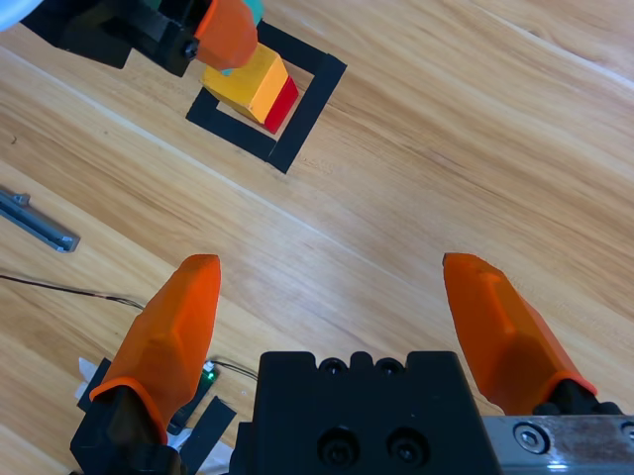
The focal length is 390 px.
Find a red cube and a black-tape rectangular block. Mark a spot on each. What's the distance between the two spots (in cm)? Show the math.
Red cube: at (284, 102), depth: about 30.1 cm
Black-tape rectangular block: at (315, 89), depth: about 32.1 cm
Difference across the image: about 3.0 cm
Depth difference = 32.1 - 30.1 = 2.0 cm
Total distance = sqrt(difference across the image^2 + depth difference^2) = sqrt(3.0^2 + 2.0^2) = 3.6 cm
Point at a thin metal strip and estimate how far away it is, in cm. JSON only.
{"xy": [39, 224], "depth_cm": 34.1}
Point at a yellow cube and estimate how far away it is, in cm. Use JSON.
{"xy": [255, 81], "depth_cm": 24.7}
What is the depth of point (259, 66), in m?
0.246
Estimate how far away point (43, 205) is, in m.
0.355
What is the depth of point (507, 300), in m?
0.113
